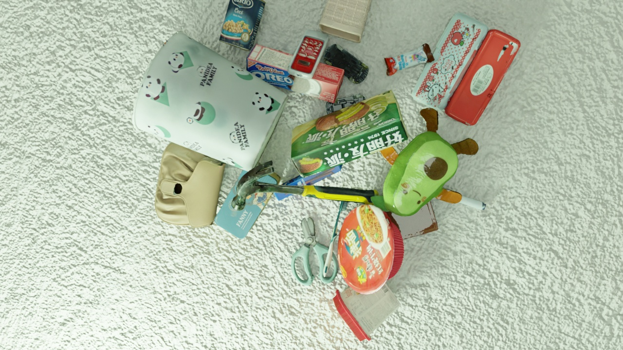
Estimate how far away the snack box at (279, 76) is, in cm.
96.7
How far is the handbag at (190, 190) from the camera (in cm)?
102.8
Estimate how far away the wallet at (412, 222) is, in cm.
101.9
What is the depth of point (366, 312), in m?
0.969
